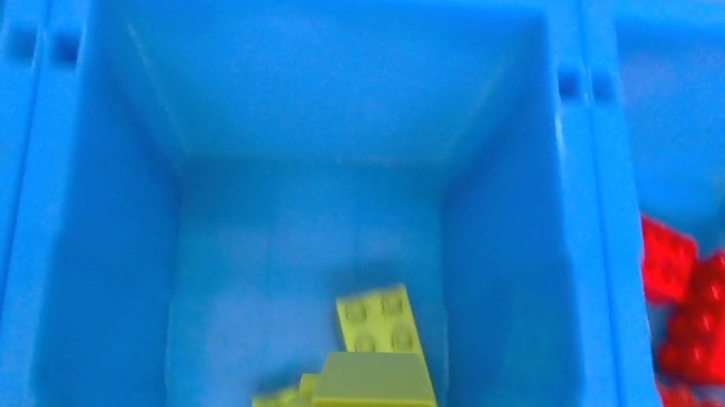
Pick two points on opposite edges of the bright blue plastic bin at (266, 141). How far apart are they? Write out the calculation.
Actual size: about 15.0 cm
Opposite edges: (10, 271), (602, 236)
Size in pixels = sqrt((602 - 10)^2 + (271 - 236)^2) = 593 px
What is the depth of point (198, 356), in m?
0.222
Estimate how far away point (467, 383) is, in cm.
20.2
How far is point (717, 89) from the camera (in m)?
0.188
